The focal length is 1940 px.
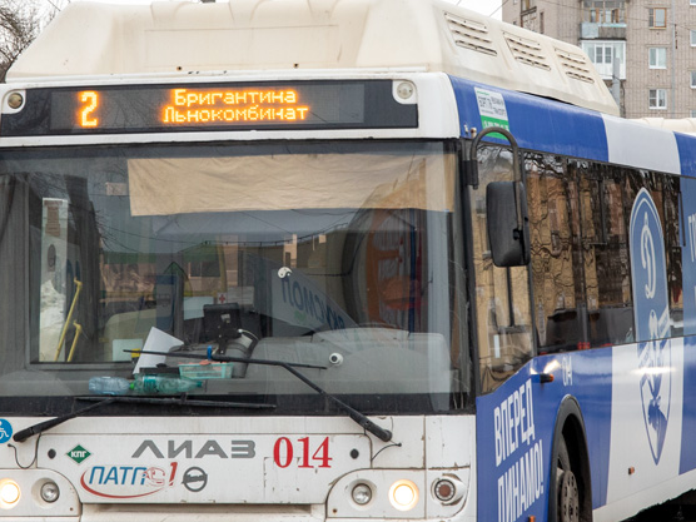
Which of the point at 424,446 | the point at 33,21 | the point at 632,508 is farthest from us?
the point at 33,21

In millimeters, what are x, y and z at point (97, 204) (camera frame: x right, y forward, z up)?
(-1105, 8566, 248)

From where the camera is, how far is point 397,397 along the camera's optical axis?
8.25 metres

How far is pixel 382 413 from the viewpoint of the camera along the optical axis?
325 inches

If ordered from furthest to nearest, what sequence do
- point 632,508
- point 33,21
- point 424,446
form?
point 33,21
point 632,508
point 424,446

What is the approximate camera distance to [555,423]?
9603 millimetres

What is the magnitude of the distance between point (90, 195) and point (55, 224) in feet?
0.66

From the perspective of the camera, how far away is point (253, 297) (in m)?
8.34

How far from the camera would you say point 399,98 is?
8499mm

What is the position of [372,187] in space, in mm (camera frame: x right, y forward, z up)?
(106, 8463, 322)

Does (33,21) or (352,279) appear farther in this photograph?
(33,21)

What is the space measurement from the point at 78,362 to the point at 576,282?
291 cm

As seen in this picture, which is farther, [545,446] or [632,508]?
[632,508]

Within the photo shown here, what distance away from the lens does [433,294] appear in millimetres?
8340

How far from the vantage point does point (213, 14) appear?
9.23 metres

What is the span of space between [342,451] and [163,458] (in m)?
0.77

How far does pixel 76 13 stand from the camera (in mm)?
9216

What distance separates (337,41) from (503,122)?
0.88m

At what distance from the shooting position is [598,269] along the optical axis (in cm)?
1058

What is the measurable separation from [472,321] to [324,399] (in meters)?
0.74

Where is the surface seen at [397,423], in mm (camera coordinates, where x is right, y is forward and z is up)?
(209, 8237, -687)

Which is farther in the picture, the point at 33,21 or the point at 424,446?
the point at 33,21

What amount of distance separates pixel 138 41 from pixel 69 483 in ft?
7.17
